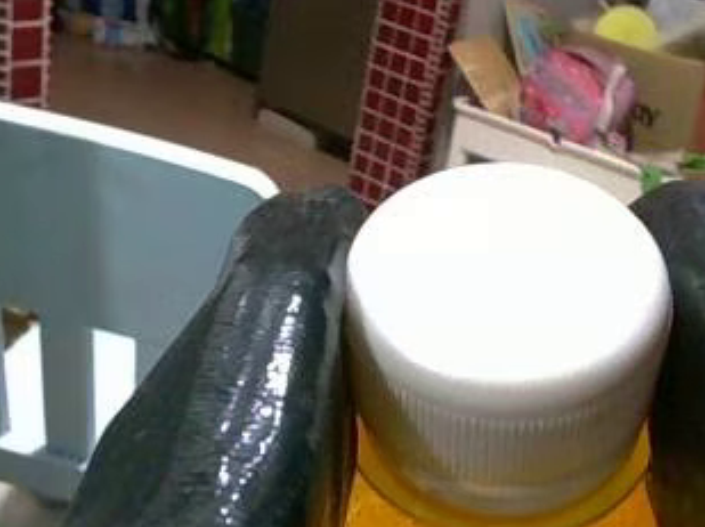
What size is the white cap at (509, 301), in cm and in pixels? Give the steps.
Real size ≈ 3.2 cm
Edge pixels: (509, 165), (509, 514)
Apparent size = 514 - 165 = 349 px
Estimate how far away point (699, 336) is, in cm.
7.0
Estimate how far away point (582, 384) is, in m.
0.07
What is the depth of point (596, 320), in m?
0.07
